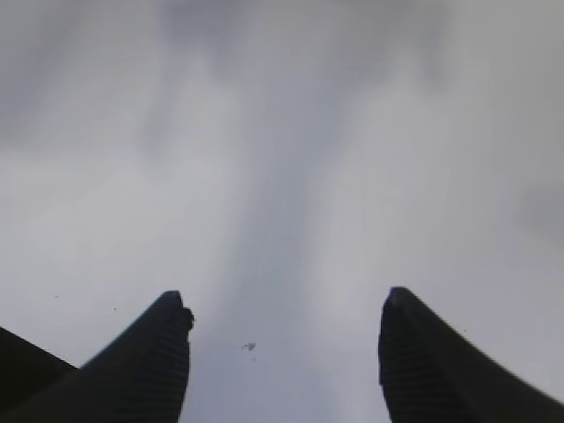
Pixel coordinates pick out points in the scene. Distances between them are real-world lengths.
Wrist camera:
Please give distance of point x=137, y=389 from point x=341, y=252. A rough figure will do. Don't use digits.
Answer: twenty-four centimetres
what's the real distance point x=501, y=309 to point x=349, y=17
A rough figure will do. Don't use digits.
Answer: twenty-one centimetres
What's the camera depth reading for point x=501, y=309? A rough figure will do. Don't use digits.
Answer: thirty-one centimetres
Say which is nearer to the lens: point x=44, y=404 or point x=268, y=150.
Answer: point x=44, y=404
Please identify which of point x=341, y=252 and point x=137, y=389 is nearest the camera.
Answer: point x=137, y=389
